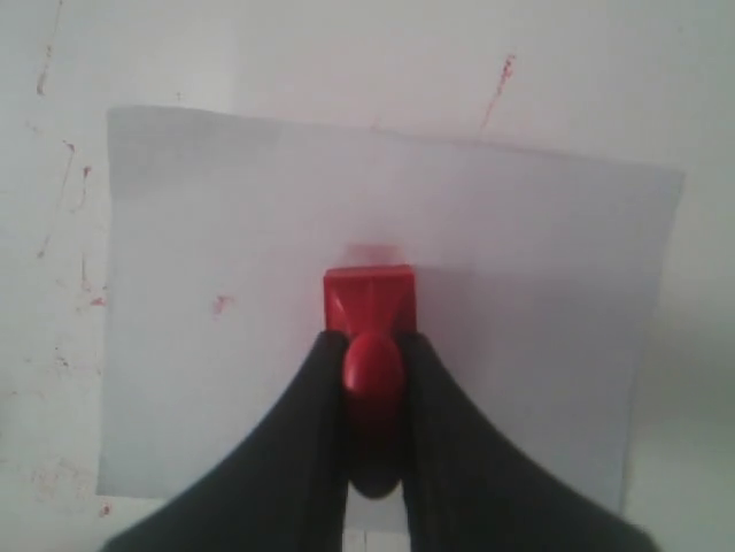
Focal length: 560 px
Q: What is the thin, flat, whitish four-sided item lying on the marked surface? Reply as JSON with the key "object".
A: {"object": "sheet of paper"}
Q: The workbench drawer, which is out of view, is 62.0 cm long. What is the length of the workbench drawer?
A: The workbench drawer is 62.0 cm long.
Q: How far away from the viewer does point (550, 255) sit?
A: Around 5.9 in
Q: Who is nearer to the camera, the paper @ (208, 289) or point (619, 285)?
A: Point (619, 285)
Q: Tell me how far into the scene point (182, 435) sits, measured from the camera.
A: Around 7.1 in
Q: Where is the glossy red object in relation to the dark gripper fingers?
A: The glossy red object is between the dark gripper fingers.
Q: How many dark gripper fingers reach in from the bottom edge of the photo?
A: Two
